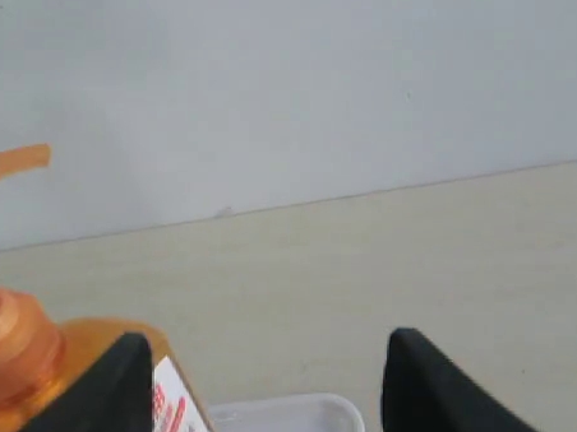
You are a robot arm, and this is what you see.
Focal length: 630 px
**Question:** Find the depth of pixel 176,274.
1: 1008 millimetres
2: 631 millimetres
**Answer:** 2: 631 millimetres

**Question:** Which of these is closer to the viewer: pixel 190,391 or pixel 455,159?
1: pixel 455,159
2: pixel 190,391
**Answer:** 2: pixel 190,391

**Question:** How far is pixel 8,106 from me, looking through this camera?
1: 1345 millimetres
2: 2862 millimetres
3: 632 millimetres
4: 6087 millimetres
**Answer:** 3: 632 millimetres

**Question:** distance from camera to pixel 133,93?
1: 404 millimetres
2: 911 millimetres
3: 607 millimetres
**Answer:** 3: 607 millimetres

